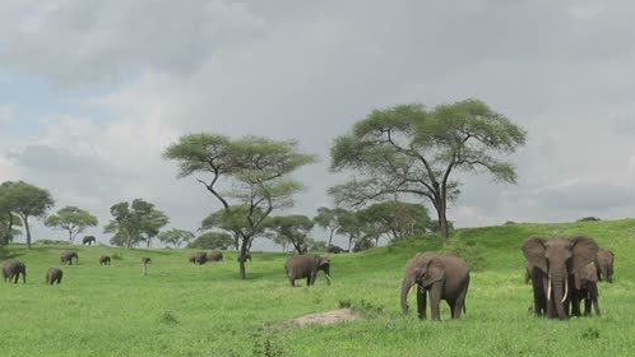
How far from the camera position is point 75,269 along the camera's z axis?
65.6 meters

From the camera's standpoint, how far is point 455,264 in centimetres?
2105

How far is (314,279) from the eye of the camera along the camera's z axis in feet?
149

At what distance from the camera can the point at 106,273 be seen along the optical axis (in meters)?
62.7

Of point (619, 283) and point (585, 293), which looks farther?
point (619, 283)

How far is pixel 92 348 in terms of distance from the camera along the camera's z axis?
720 inches

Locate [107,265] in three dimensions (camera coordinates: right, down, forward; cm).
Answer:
(-2244, 935, 7381)

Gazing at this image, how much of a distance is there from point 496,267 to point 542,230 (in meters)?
12.6

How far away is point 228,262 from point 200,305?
154ft

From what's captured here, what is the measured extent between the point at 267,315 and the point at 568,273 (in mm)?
11727

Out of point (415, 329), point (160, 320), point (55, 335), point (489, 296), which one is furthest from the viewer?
point (489, 296)

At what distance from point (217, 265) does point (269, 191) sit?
44.5ft

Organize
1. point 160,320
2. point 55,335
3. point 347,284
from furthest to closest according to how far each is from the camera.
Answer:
point 347,284 → point 160,320 → point 55,335

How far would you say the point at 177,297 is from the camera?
36.3 metres

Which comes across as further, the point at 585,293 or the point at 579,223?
the point at 579,223

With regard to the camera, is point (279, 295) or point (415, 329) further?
point (279, 295)

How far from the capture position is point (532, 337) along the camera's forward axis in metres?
15.8

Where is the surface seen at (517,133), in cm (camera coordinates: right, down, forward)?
(1914, -434, 6437)

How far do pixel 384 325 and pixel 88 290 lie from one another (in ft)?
103

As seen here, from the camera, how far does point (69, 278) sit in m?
57.2

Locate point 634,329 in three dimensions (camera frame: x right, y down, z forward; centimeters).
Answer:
(806, 384, 1700)

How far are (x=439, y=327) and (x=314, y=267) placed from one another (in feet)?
92.2

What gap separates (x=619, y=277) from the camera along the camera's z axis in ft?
143
